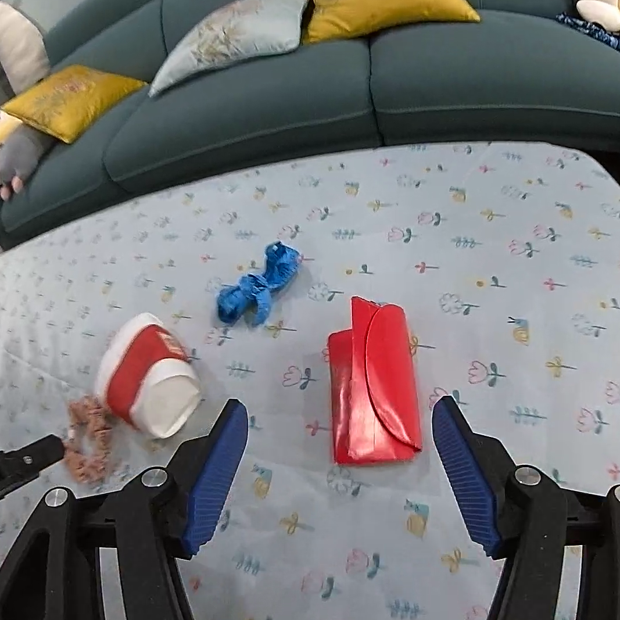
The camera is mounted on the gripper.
The red card — depth?
A. 28.9 inches
B. 7.2 inches
C. 14.4 inches
D. 3.6 inches
B. 7.2 inches
Hey, how wide's the red card?
A. 1.8 inches
B. 3.3 inches
A. 1.8 inches
Need the red card's length.
A. 3.5 inches
B. 2.1 inches
A. 3.5 inches
